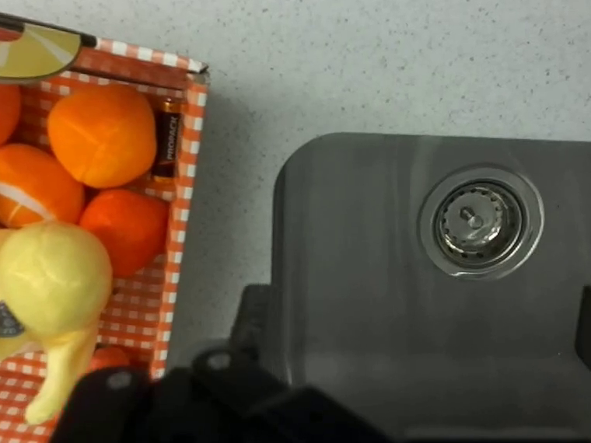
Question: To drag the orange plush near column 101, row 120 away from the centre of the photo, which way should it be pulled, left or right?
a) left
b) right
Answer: a)

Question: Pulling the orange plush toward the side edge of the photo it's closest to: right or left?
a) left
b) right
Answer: a)

